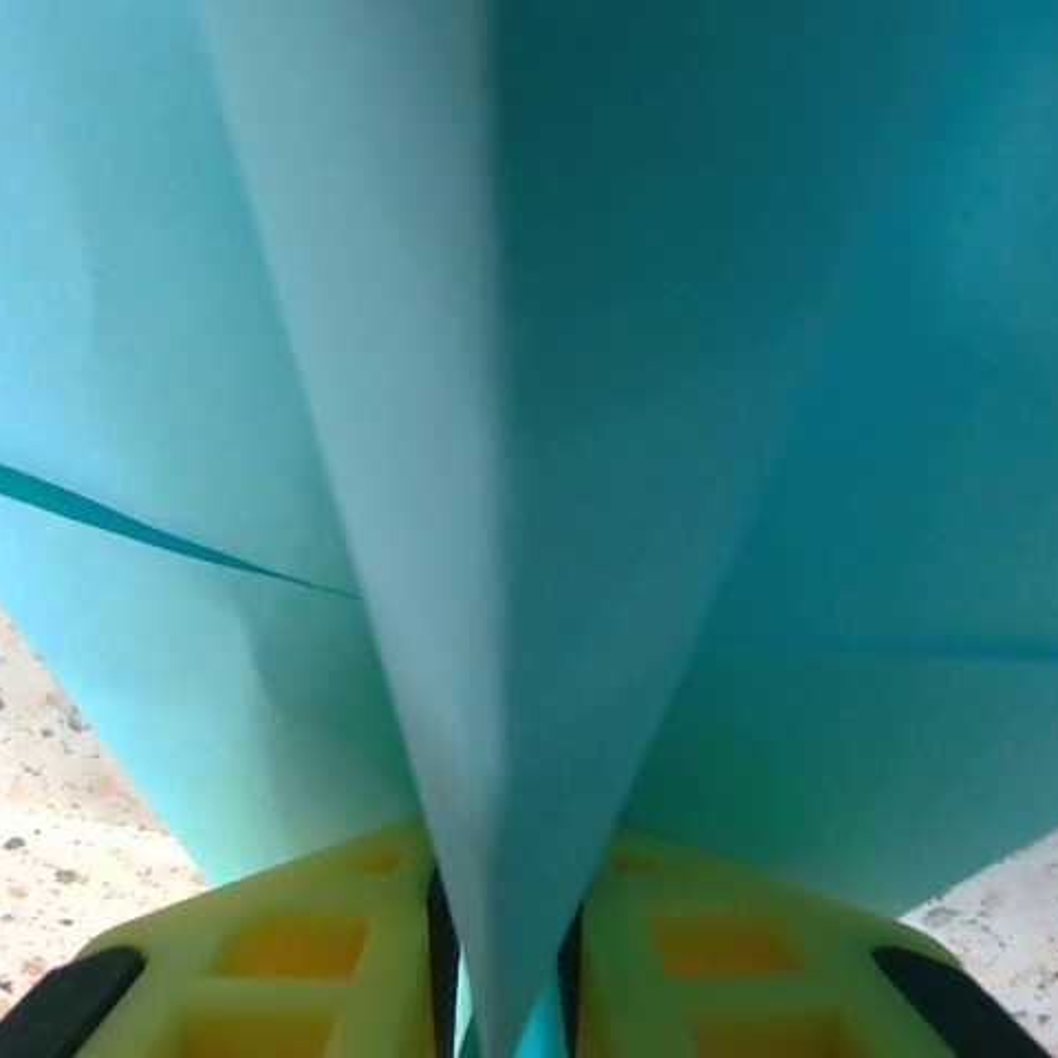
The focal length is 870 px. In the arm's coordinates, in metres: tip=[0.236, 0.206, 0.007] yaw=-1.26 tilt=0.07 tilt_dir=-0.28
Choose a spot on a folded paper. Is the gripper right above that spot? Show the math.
Folded paper: at (664, 331)
Going straight down, the gripper lands at: (503, 858)
Error right in the picture ~ 0.013 m
Error up in the picture ~ 0.057 m
Picture right, in the arm's axes = (cos(yaw), sin(yaw)) = (cos(-1.26), sin(-1.26)) = (0.306, -0.952)
Picture up, in the arm's axes = (-sin(yaw), cos(yaw)) = (0.952, 0.306)
Move = error right * picture right + error up * picture up = 0.013 * (0.306, -0.952) + 0.057 * (0.952, 0.306) = (0.058, 0.005) m
Goal = tip + move = (0.236, 0.206) + (0.058, 0.005) = (0.294, 0.211) m
Length of the move = sqrt(0.058**2 + 0.005**2) = 0.058 m
Lined up (within 0.02 m)? 0.058 >= 0.02, so no
